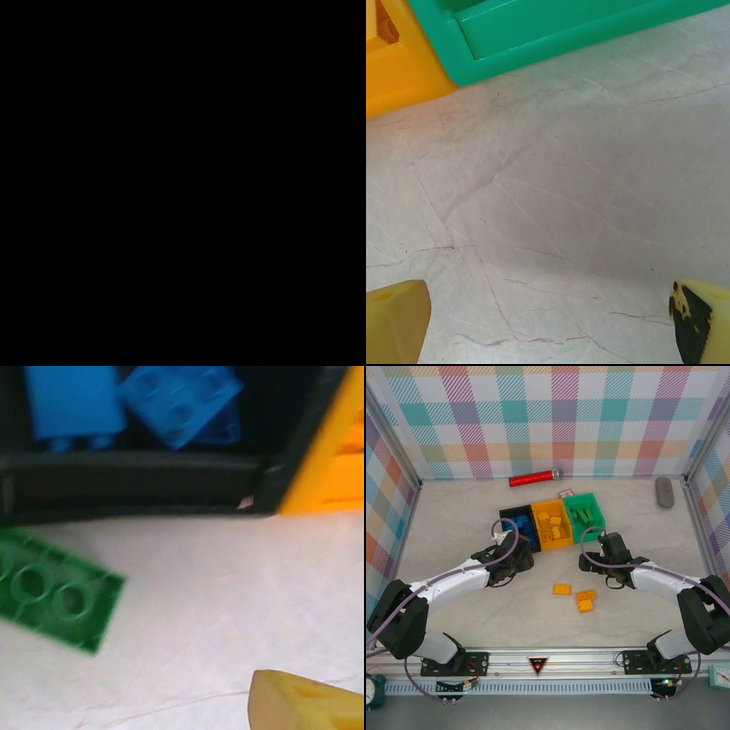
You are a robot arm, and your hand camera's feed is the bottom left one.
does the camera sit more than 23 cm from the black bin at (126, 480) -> No.
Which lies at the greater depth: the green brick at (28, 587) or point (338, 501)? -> Point (338, 501).
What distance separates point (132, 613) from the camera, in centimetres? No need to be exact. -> 18 cm.
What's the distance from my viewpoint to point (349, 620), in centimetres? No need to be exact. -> 23 cm.
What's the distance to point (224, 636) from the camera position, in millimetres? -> 197 mm.
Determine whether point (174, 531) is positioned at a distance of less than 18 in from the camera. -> Yes.
